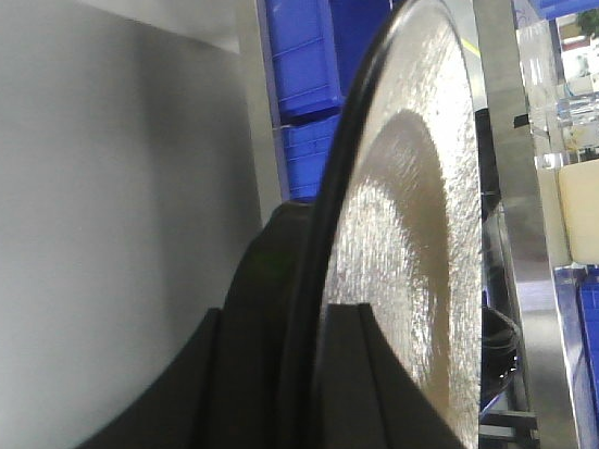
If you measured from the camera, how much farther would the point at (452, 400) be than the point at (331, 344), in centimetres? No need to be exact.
14 centimetres.
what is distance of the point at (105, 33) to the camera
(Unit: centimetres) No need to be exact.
134 centimetres.
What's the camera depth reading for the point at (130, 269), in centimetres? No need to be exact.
131 centimetres.
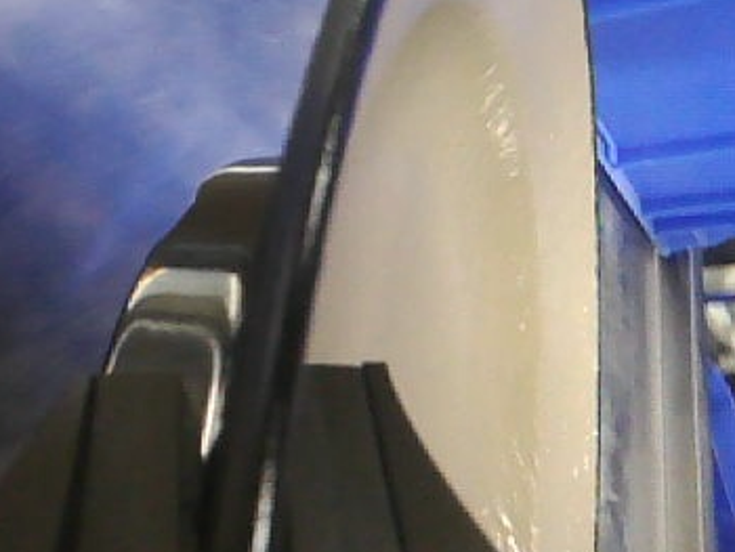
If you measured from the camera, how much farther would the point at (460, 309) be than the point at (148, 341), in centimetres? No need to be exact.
10 centimetres.
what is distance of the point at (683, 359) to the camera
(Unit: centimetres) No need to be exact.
70 centimetres.
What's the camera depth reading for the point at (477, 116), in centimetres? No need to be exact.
20 centimetres.
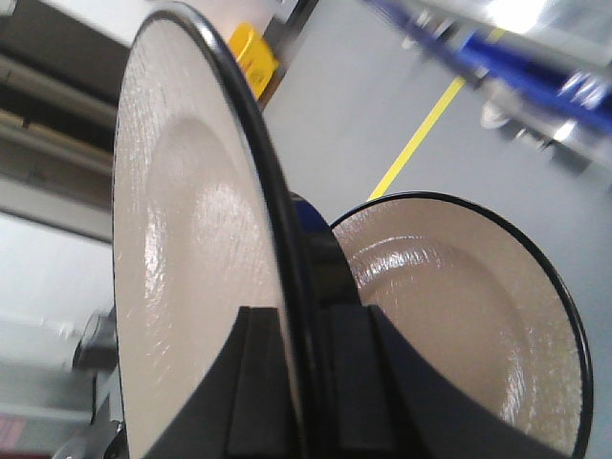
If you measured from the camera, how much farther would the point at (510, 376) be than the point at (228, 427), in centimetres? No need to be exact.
21 centimetres.
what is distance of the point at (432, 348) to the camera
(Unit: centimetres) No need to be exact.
31 centimetres.
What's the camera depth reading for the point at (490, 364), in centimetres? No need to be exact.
29 centimetres.
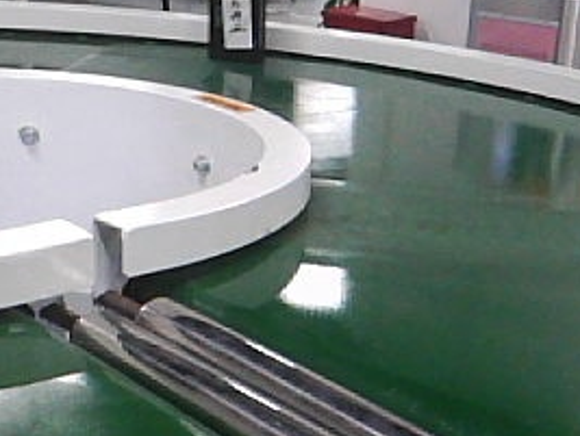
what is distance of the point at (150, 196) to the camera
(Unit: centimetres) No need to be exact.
109 centimetres.
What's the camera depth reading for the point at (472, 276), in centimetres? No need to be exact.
73 centimetres.
